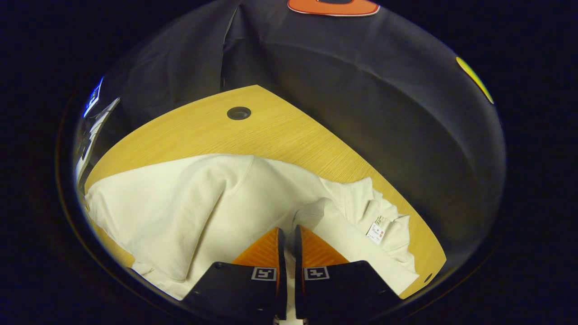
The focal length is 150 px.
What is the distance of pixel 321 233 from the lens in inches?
5.86

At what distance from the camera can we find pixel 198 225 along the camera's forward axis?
14.4cm

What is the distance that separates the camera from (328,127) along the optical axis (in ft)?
1.076

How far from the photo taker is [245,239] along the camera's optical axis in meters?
0.154

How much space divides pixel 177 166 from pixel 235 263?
0.207 meters

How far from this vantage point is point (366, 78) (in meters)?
0.190

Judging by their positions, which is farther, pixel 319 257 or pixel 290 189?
pixel 290 189

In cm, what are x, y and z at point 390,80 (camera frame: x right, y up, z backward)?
(17.4, 16.9, -16.0)

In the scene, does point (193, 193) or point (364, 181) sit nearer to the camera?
point (193, 193)

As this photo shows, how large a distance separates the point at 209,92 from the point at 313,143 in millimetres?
557

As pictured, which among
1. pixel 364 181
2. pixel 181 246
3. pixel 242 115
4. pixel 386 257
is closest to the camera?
pixel 181 246

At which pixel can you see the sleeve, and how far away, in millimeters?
(311, 212), 166 millimeters

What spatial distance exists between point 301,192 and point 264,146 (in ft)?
0.399

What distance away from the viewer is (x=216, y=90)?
1.672 feet

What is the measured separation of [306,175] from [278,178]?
0.042m

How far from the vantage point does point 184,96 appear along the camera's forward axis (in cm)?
42.2

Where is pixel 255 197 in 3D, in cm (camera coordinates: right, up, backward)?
(-4.5, -4.7, -18.7)

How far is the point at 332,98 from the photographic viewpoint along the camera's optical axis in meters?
0.269
